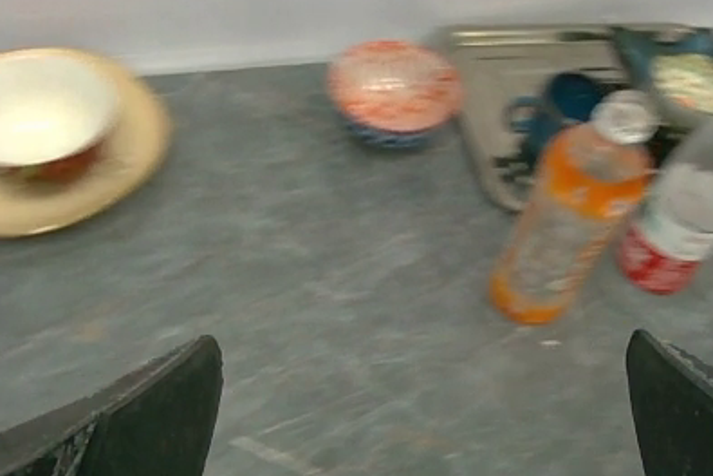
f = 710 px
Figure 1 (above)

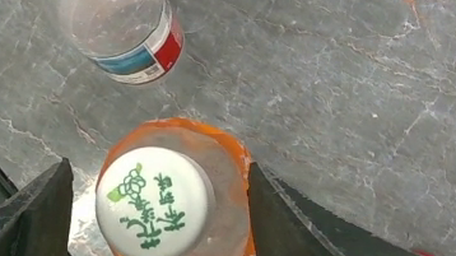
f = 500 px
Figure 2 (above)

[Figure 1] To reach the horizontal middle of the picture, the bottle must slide left.
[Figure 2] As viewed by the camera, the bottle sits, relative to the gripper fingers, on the left.
